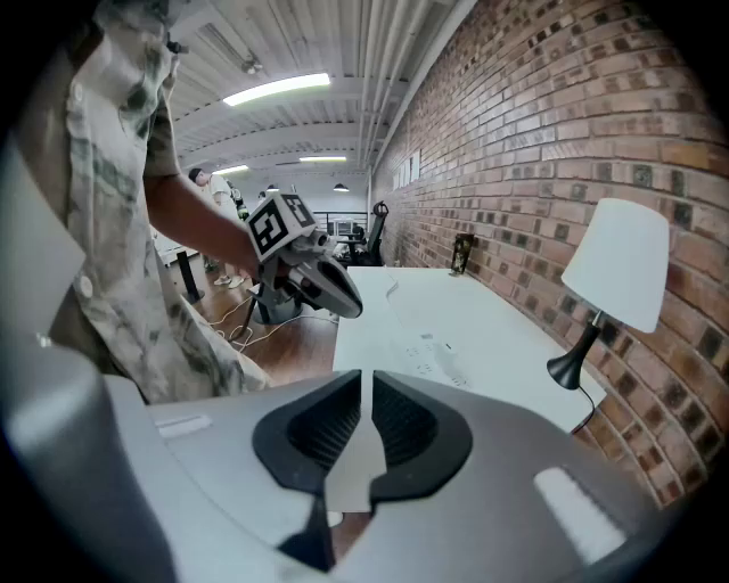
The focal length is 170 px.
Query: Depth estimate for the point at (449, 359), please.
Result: It's about 306mm away.
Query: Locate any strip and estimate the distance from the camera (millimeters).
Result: (437, 359), 308mm
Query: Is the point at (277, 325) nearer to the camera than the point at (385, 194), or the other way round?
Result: The point at (277, 325), it seems.
